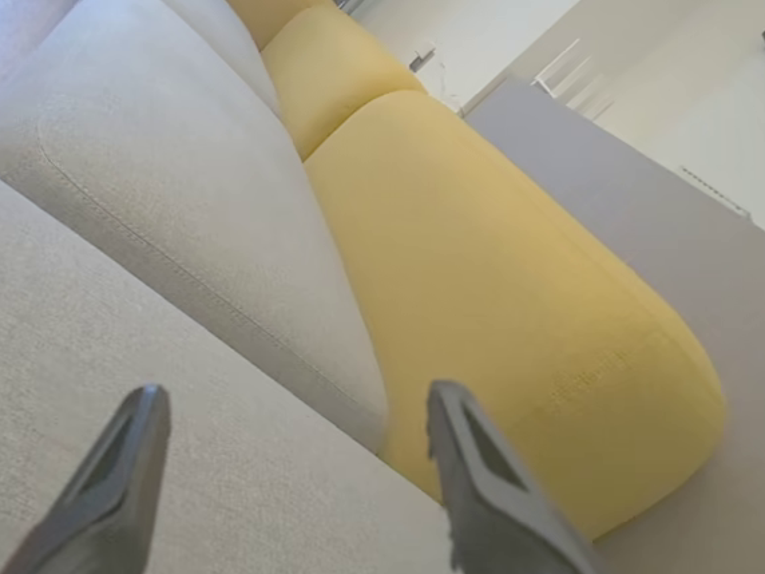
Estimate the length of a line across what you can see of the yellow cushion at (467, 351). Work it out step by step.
True span ~ 42.4 cm
Opposite edges: (386, 443), (581, 226)
Span in pixels = sqrt((581 - 386)**2 + (443 - 226)**2) = 292 px
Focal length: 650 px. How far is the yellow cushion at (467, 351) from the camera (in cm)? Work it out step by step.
Depth = focal length * true span / span in pixels = 650 * 42.4 / 292 = 94.4 cm
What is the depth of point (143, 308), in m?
0.45
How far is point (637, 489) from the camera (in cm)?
85.7
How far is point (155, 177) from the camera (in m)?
0.67
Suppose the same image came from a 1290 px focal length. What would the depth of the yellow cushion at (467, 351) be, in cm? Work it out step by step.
Depth = focal length * true span / span in pixels = 1290 * 42.4 / 292 = 187.3 cm
